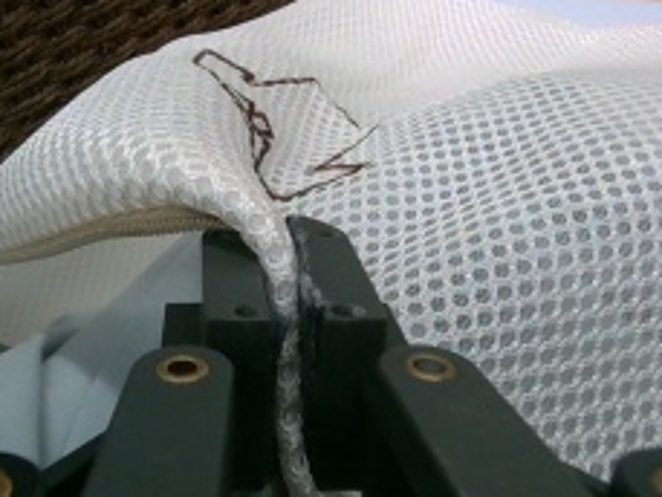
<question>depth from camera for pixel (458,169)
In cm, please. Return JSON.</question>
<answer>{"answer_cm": 16.5}</answer>
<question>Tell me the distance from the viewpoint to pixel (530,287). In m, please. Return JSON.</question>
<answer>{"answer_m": 0.134}</answer>
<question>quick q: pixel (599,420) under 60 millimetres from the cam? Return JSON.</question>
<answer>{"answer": false}</answer>
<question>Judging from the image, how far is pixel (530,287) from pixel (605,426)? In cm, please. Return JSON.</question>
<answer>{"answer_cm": 3.4}</answer>
